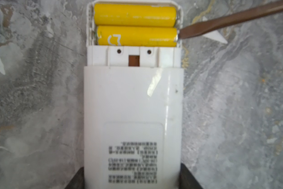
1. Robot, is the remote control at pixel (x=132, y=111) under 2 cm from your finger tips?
no
